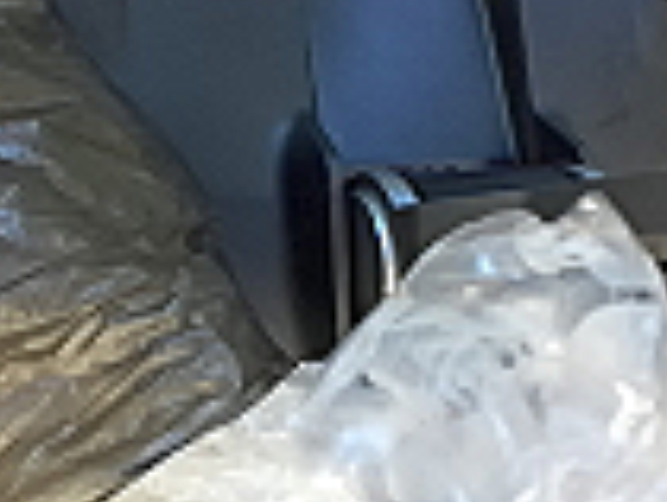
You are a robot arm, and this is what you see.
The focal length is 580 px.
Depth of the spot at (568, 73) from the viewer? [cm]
51.8cm
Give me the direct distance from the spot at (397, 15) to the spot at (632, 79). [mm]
227mm
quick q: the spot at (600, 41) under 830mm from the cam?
Yes
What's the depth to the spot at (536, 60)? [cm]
50.9cm
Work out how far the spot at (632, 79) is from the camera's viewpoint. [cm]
54.2cm
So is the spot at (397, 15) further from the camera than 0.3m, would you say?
Yes
